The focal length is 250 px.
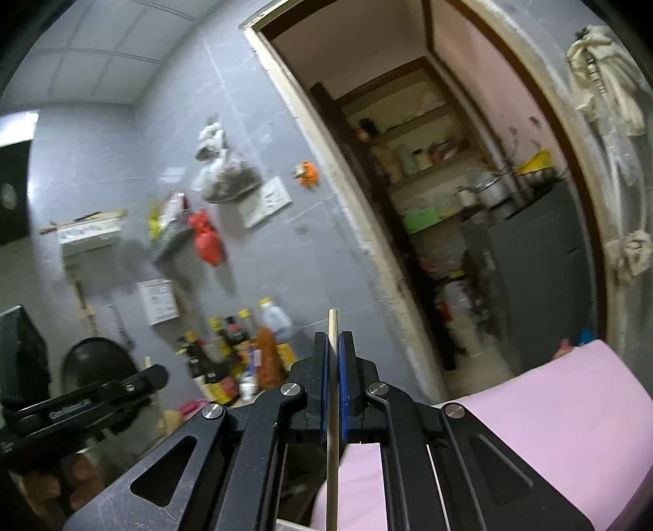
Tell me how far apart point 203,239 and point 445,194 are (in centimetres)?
166.4

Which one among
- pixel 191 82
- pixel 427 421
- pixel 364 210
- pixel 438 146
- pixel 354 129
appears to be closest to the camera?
pixel 427 421

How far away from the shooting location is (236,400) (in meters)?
0.698

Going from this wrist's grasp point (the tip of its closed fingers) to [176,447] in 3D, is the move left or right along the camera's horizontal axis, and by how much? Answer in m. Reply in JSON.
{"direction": "left", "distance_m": 0.043}

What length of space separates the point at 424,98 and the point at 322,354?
2044mm

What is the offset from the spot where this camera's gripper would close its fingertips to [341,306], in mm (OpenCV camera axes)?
(36, 47, 563)

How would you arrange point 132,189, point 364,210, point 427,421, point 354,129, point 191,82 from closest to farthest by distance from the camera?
point 427,421 → point 364,210 → point 191,82 → point 132,189 → point 354,129

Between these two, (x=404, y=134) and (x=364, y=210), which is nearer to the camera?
(x=364, y=210)

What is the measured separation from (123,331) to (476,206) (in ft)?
6.617

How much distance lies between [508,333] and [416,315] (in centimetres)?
68.5

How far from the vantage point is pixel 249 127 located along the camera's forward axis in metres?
0.644

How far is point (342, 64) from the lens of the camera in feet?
4.892

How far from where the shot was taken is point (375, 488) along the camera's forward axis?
9.17 inches

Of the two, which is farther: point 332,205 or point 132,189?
point 132,189

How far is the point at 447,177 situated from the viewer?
1.641m

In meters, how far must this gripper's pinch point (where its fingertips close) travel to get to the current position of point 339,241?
0.535

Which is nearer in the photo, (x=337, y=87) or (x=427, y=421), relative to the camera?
(x=427, y=421)

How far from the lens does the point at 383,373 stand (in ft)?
2.297

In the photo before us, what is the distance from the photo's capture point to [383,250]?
63.4 centimetres

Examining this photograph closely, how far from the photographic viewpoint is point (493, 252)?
830 mm

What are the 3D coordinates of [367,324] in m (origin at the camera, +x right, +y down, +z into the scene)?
(0.108, 0.134, 0.680)

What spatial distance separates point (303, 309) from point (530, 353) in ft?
3.363

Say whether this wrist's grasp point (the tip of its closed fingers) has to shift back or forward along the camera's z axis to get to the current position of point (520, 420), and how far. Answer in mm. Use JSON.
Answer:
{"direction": "forward", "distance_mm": 84}

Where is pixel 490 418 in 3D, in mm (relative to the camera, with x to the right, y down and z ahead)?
(222, 195, 250)

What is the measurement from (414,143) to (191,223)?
1.662m

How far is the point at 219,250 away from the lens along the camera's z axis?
2.512ft

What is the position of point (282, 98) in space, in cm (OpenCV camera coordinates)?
(-13.5, -51.8, 59.1)
